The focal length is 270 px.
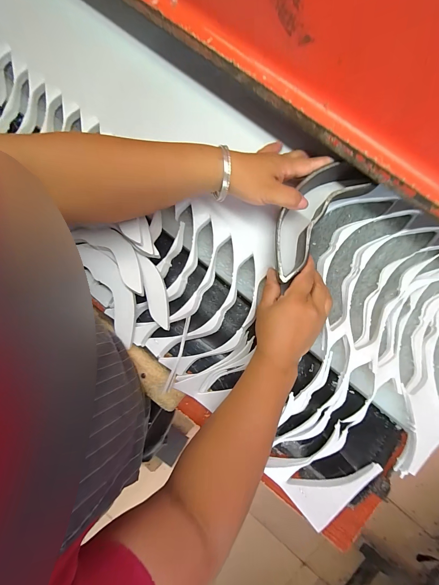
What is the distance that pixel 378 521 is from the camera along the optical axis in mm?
1331

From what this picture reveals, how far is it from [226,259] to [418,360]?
0.298 meters

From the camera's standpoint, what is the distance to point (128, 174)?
0.300 metres

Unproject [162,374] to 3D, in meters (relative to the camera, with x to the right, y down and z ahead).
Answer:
(-0.082, 0.118, 0.383)

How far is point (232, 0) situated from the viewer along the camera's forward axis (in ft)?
0.981

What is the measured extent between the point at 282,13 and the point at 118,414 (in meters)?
0.419

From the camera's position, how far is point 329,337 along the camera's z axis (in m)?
0.373

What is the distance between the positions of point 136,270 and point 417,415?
1.396 ft

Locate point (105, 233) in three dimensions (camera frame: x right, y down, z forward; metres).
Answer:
(-0.172, -0.087, 0.400)

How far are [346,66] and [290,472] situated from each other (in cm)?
48.6

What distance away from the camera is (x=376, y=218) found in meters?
0.386

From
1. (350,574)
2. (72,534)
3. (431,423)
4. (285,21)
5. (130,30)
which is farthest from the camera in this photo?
(350,574)

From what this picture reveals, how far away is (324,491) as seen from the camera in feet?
1.189

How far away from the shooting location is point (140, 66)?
460 mm

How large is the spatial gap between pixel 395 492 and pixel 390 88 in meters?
1.851

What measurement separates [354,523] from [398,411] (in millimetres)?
169

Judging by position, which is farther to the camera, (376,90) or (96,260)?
(96,260)

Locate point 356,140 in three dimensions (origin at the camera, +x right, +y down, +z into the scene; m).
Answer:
(0.159, -0.177, 0.320)

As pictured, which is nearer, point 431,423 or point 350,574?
point 431,423

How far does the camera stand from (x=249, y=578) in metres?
1.374

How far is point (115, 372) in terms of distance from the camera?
0.259m

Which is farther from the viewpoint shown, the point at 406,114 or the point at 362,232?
the point at 362,232

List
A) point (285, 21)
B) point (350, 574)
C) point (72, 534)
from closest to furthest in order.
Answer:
point (72, 534) → point (285, 21) → point (350, 574)
